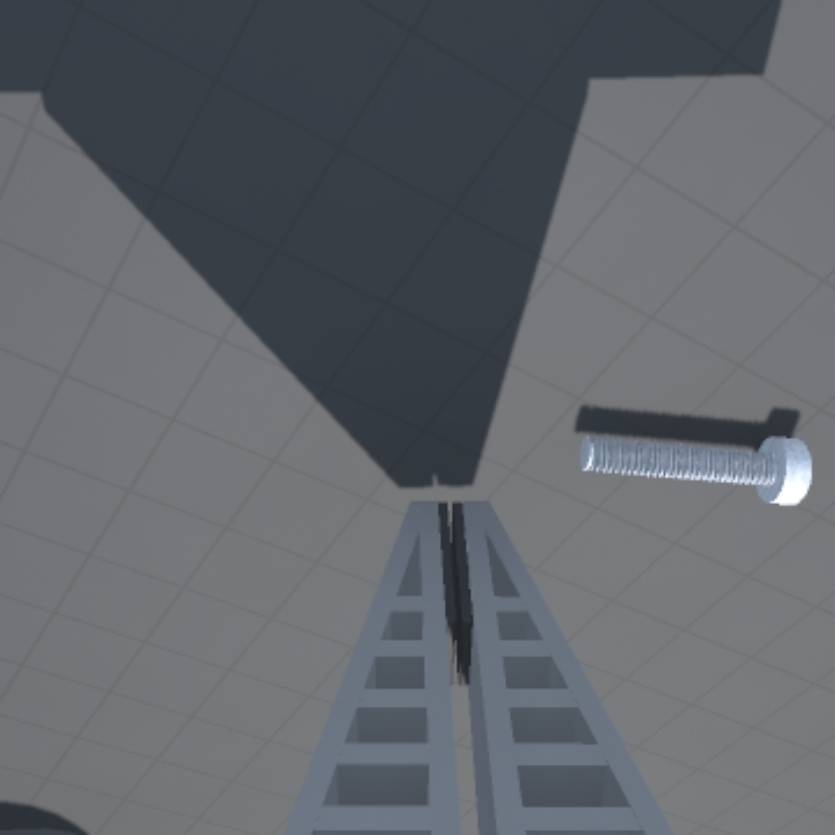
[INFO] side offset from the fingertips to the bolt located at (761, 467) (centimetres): 5.3 to the right
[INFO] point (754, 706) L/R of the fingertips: right
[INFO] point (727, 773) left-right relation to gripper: right
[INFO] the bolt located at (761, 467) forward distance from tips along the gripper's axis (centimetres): 0.5
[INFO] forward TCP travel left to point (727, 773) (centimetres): 2.7
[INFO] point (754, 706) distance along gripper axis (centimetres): 2.3
